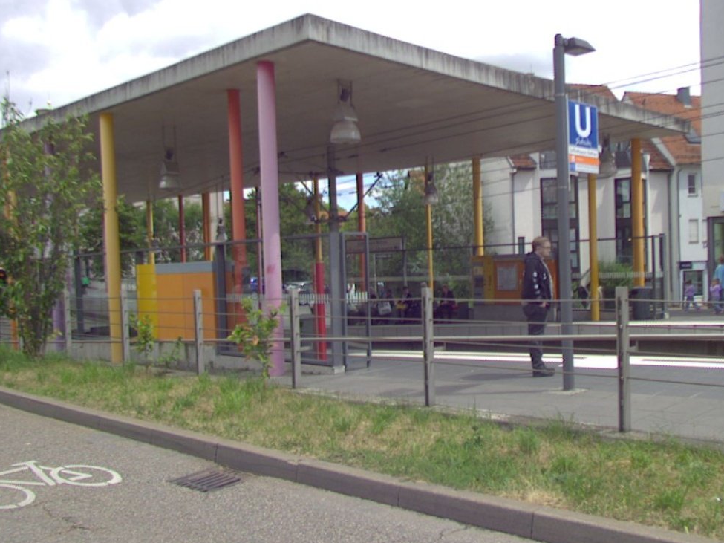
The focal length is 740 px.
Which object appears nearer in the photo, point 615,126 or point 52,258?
point 52,258

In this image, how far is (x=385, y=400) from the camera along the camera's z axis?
892 cm

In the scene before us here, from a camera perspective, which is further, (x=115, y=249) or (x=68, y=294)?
(x=115, y=249)

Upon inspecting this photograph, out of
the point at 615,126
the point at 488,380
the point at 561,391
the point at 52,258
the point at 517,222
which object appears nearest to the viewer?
the point at 561,391

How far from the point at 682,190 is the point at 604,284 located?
8003 mm

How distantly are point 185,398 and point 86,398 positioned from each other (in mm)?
1333

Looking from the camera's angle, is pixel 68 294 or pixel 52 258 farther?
pixel 68 294

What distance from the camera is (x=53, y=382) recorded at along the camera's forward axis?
1001cm

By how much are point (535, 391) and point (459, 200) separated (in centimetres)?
3391

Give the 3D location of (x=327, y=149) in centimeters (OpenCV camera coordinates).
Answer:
(-92, -328, 2072)

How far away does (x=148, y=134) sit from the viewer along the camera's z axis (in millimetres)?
18831

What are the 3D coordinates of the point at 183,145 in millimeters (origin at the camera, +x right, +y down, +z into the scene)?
(-4829, -3342, 20511)

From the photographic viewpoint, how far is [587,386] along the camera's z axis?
865cm

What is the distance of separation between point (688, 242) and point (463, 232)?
44.8 ft

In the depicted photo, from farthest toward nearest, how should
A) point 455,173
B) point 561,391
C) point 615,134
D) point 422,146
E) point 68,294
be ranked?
point 455,173 → point 422,146 → point 615,134 → point 68,294 → point 561,391

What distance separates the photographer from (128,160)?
2332 cm

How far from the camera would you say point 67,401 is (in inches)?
336

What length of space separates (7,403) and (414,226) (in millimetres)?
34598

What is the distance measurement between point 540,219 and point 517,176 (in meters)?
2.68

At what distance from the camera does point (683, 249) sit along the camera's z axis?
43.2 metres

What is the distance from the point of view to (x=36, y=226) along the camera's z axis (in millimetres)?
11292

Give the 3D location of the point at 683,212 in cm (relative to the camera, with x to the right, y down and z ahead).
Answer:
(1904, -335, 4314)

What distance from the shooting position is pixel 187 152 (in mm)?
21976
